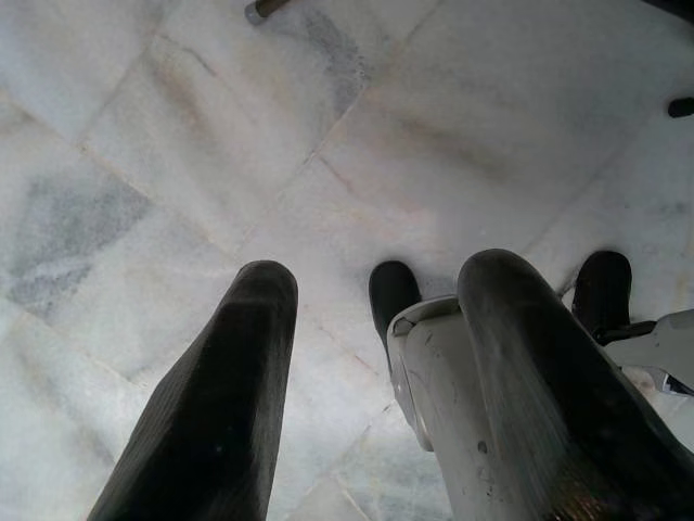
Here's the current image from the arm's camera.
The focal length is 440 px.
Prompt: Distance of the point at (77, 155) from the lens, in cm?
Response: The camera is 62.6 cm from the point at (77, 155).

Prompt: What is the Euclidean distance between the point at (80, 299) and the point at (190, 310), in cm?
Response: Roughly 16.5 cm.

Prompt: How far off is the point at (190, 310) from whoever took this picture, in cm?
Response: It's roughly 63.8 cm from the lens.

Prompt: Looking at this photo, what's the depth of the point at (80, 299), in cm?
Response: 64.4 cm or so.

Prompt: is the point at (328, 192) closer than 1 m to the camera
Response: yep

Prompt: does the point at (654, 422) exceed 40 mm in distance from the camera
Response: yep

